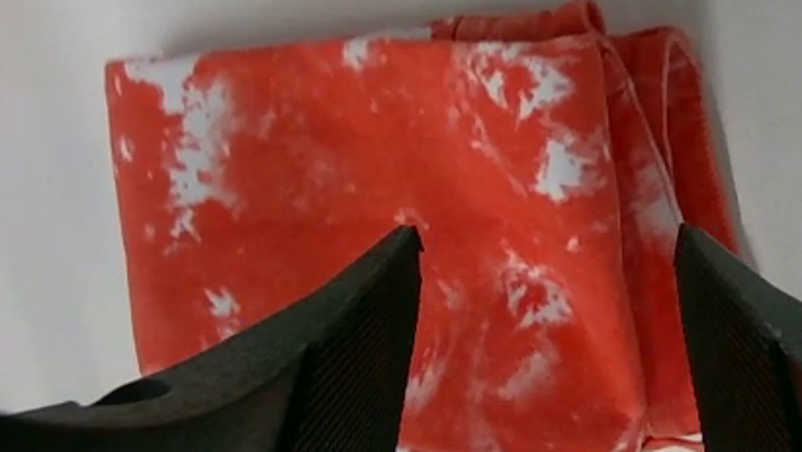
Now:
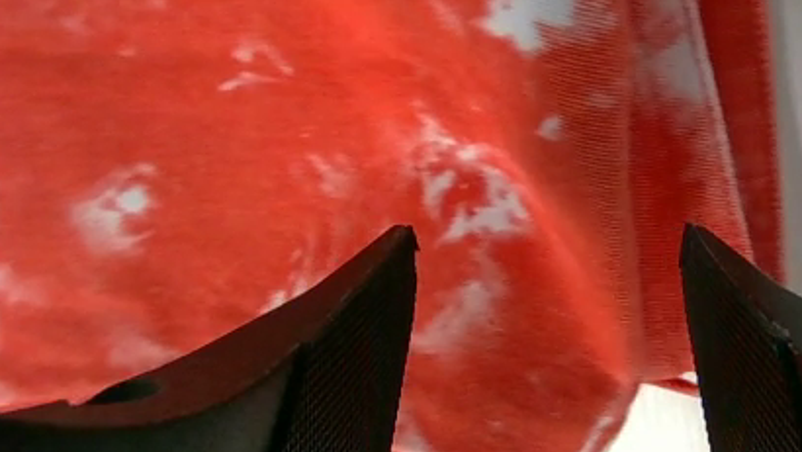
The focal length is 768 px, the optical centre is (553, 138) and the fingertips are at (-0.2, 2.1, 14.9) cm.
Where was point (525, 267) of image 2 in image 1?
[569, 343]
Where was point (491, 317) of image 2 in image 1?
[548, 376]
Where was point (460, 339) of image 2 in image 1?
[528, 390]
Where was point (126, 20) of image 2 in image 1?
[331, 200]
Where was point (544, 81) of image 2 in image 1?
[567, 217]
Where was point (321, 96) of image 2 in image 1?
[445, 242]
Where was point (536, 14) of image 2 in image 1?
[560, 180]
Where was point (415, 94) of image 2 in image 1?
[502, 236]
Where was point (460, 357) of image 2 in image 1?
[527, 401]
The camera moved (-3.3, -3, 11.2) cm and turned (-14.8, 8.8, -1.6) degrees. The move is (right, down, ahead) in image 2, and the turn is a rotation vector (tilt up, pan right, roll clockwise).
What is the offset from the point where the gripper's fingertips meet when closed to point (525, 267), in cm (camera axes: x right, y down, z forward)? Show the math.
Same point in image 1: (569, 343)
Lens distortion: small
Without the rotation = (569, 343) rotated by (14.8, -8.8, 1.6) degrees = (448, 139)
Shift in y = 139 − 267 = -128 px
Pixels from centre = 139 − 138 = 1 px
Depth = (focal length × move down − pixels from centre × move ahead) / shift = (768 × (-3) − 1 × 11.2) / (-128) = (-2304 − 11.2) / (-128) = -2315.2 / (-128) = 18.1 cm
Right of the camera = (x − centre x) × depth / focal length = (525 − 553) × 18.1 / 768 = -0.7 cm
Down from the camera = (y − centre y) × depth / focal length = (267 − 138) × 18.1 / 768 = 3.0 cm
From the fingertips = (right, down, depth) − fingertips = (-0.7, 3.0, 18.1) − (-0.2, 2.1, 14.9) = (-0.5, 0.9, 3.2) cm
If I closed now, would that point be between the fingertips? no
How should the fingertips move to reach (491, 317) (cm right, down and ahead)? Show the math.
Same point in image 1: (548, 376)
Lens distortion: small
Without the rotation = (548, 376) rotated by (14.8, -8.8, 1.6) degrees = (427, 170)
Shift in y = 170 − 317 = -147 px
Pixels from centre = 170 − 138 = 32 px
Depth = (focal length × move down − pixels from centre × move ahead) / shift = (768 × (-3) − 32 × 11.2) / (-147) = (-2304 − 358.4) / (-147) = -2662.4 / (-147) = 18.1 cm
Right of the camera = (x − centre x) × depth / focal length = (491 − 553) × 18.1 / 768 = -1.5 cm
Down from the camera = (y − centre y) × depth / focal length = (317 − 138) × 18.1 / 768 = 4.2 cm
From the fingertips = (right, down, depth) − fingertips = (-1.5, 4.2, 18.1) − (-0.2, 2.1, 14.9) = (-1.3, 2.1, 3.2) cm
If I closed now, would that point be between the fingertips? no
